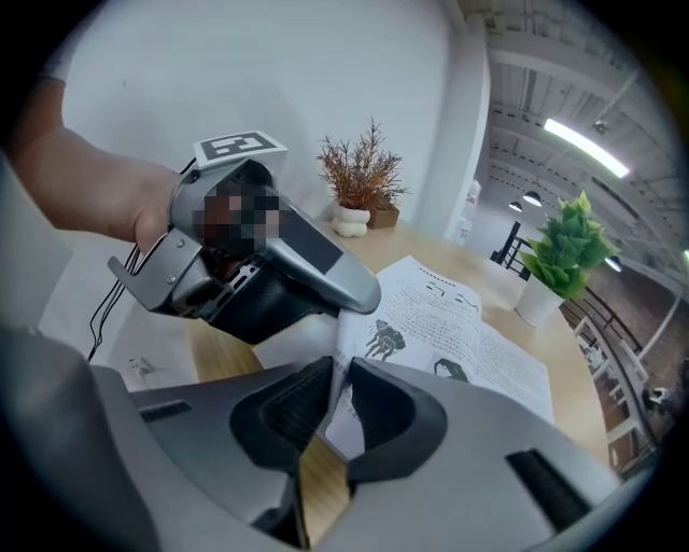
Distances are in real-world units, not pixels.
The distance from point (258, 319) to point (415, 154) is 125 cm.
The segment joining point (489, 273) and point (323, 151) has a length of 65 cm.
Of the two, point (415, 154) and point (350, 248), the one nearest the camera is point (350, 248).
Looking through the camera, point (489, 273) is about 37 cm away.
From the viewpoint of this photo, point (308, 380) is 6 cm away.
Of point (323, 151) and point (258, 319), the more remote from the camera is point (323, 151).
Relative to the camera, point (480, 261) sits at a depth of 47 cm.
